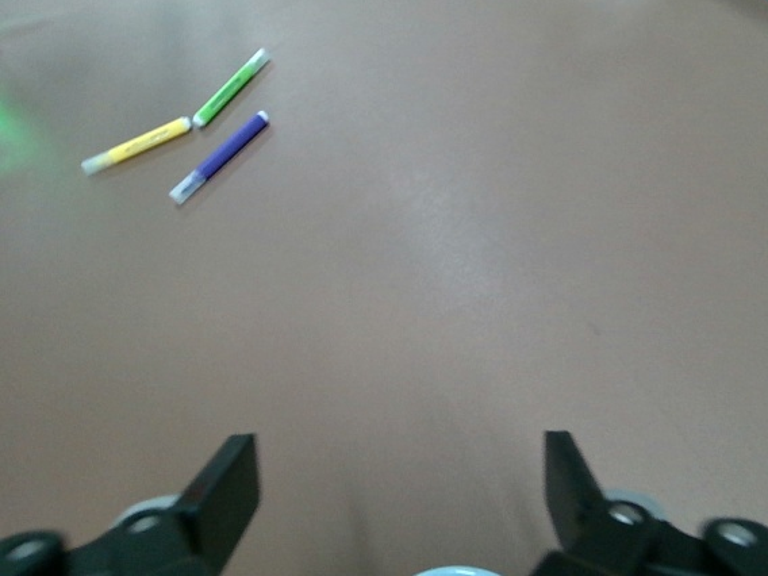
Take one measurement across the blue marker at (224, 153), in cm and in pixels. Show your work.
True size: about 13.3 cm
Endpoints: (173, 200), (267, 114)
Size in the image = sqrt((267 - 173)^2 + (200 - 114)^2) = 127 px
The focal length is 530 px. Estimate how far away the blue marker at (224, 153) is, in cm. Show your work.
Depth = focal length * true size / size in the image = 530 * 13.3 / 127 = 55.5 cm
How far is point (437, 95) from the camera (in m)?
0.524
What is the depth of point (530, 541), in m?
0.274
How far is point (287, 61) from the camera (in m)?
0.639
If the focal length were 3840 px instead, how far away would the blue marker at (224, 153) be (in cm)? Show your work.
Depth = focal length * true size / size in the image = 3840 * 13.3 / 127 = 402.1 cm
